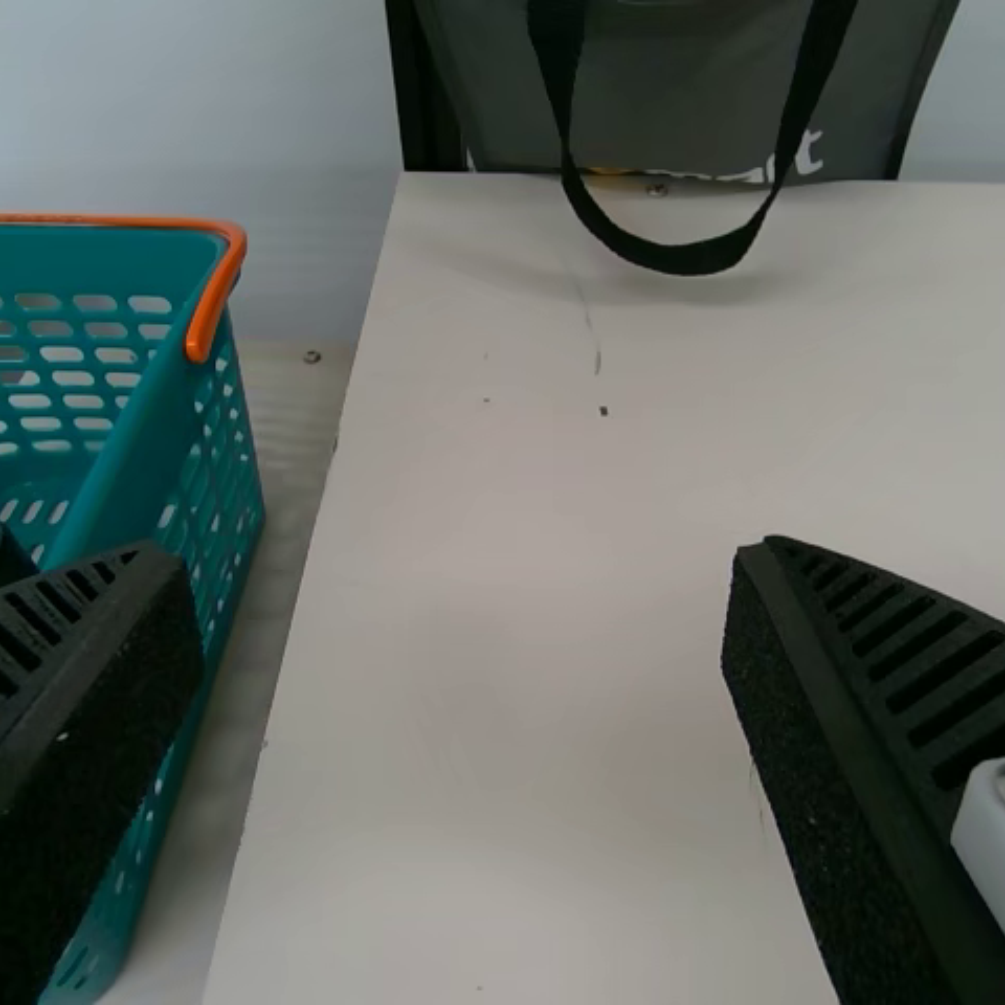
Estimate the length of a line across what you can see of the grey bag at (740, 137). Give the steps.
Physical size: about 28.7 cm
Edges: (465, 137), (907, 137)
Apparent size = 907 - 465 = 442 px
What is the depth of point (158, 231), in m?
0.429
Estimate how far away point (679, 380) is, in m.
0.415
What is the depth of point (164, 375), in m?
0.331
